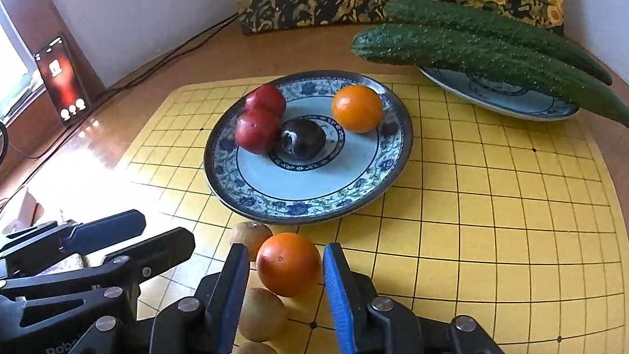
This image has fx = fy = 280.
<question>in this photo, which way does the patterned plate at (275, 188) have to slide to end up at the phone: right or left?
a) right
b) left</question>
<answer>b)</answer>
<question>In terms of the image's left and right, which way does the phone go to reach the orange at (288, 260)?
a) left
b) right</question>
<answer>b)</answer>
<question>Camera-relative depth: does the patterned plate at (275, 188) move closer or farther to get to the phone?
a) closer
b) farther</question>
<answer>b)</answer>
